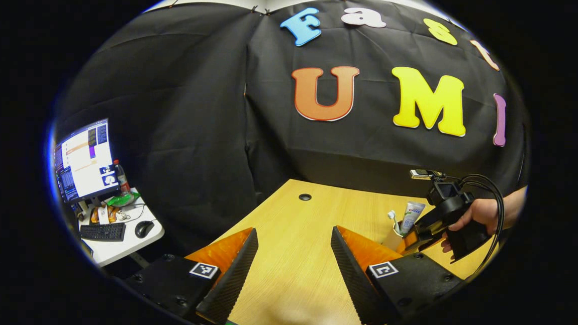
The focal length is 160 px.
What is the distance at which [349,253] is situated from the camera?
0.090 m

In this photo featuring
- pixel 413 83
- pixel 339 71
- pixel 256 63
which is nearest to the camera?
pixel 413 83

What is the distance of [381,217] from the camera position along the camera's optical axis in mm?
416

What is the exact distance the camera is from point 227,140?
64.0cm

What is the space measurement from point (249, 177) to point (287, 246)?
48.2 centimetres

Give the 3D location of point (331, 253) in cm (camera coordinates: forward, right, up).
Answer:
(30.3, 9.6, -24.0)

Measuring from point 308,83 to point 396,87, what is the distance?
36.9 cm

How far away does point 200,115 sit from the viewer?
541mm

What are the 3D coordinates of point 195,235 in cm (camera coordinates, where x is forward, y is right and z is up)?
(59.7, -46.1, -39.6)

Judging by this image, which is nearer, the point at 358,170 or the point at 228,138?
the point at 358,170

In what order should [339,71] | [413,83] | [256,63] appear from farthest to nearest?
[256,63] → [339,71] → [413,83]

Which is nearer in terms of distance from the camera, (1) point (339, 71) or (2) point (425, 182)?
(2) point (425, 182)

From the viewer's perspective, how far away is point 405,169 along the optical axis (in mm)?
489

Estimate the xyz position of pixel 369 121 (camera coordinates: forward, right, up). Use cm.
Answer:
(54.1, 31.0, 18.1)

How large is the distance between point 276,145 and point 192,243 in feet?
2.298

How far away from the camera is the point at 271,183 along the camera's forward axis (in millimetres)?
766

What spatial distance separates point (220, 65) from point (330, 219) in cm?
80.7

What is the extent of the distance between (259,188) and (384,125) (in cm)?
65.8

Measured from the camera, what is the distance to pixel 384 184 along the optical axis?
54.5 cm

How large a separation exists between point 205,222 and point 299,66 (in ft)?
3.043

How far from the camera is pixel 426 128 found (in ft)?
1.406

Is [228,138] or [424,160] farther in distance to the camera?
[228,138]

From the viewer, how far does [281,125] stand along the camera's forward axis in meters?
0.652
